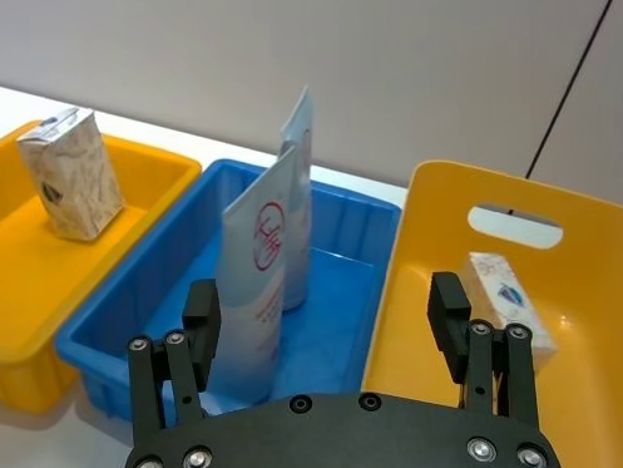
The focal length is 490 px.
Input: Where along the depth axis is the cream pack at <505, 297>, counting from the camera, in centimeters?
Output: Roughly 37.2 cm.
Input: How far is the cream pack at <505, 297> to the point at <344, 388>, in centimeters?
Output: Approximately 13.9 cm.
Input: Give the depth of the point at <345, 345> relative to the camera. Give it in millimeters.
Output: It's about 398 mm away.
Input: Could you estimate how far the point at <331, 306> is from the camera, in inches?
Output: The depth is 16.8 in.
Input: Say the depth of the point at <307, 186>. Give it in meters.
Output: Roughly 0.330 m from the viewpoint.
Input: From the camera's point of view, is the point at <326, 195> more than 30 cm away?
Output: yes
